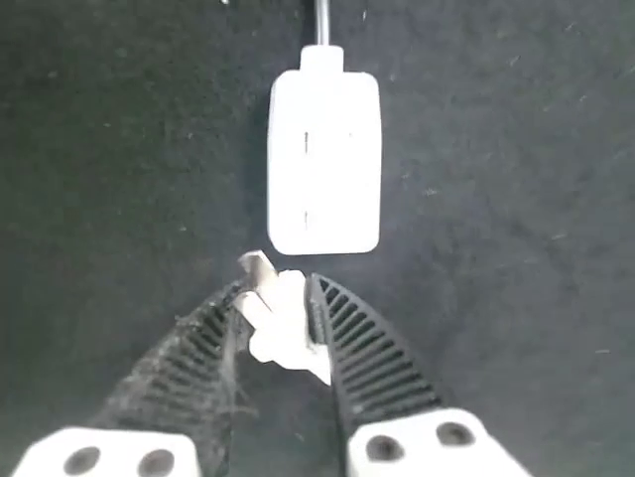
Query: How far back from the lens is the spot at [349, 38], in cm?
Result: The spot at [349, 38] is at a depth of 13.5 cm.
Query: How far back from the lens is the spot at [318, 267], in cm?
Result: The spot at [318, 267] is at a depth of 15.3 cm.
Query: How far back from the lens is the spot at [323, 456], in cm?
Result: The spot at [323, 456] is at a depth of 17.5 cm.
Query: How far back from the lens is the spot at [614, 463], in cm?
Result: The spot at [614, 463] is at a depth of 21.1 cm.
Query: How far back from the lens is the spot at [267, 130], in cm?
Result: The spot at [267, 130] is at a depth of 13.8 cm.
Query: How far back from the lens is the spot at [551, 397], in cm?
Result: The spot at [551, 397] is at a depth of 19.0 cm.
